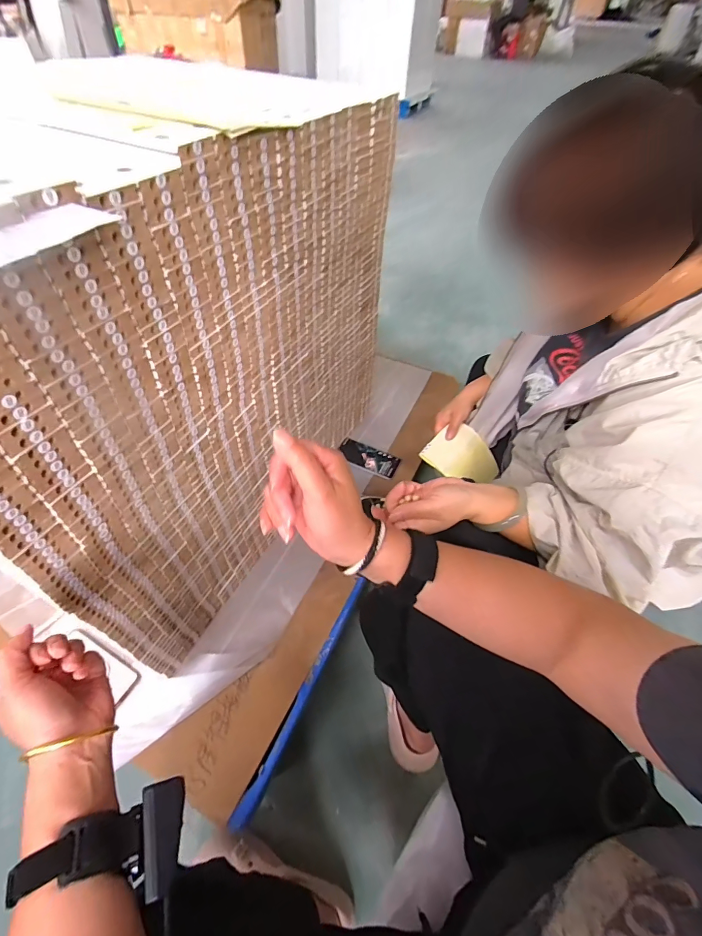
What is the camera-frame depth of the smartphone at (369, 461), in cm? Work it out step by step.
Edges: (339, 447), (396, 470)
Physical size across the view ≈ 16.1 cm
Size in pixels = sqrt((396 - 339)^2 + (470 - 447)^2) = 61 px
Focal length ≈ 400 px
Depth = focal length * physical size / size in pixels = 400 * 16.1 / 61 = 105.6 cm
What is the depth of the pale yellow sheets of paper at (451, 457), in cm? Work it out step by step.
Edges: (416, 473), (498, 473)
Physical size across the view ≈ 17.5 cm
Size in pixels = 498 - 416 = 82 px
Depth = focal length * physical size / size in pixels = 400 * 17.5 / 82 = 85.4 cm
